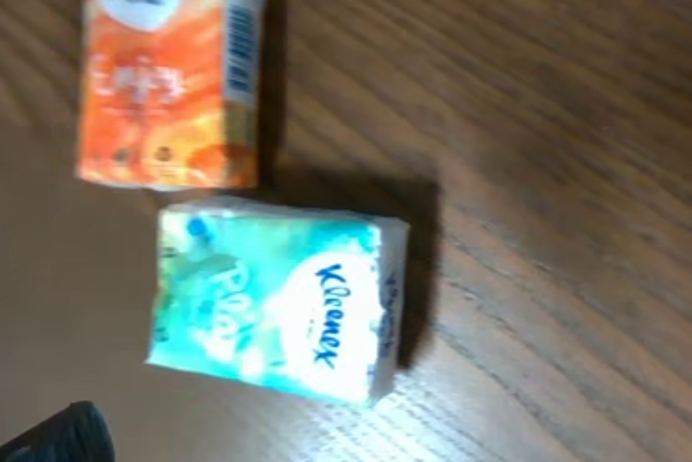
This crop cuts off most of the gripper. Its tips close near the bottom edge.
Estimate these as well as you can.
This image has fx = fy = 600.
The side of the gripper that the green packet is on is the left.
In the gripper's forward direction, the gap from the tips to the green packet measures 7.2 cm.
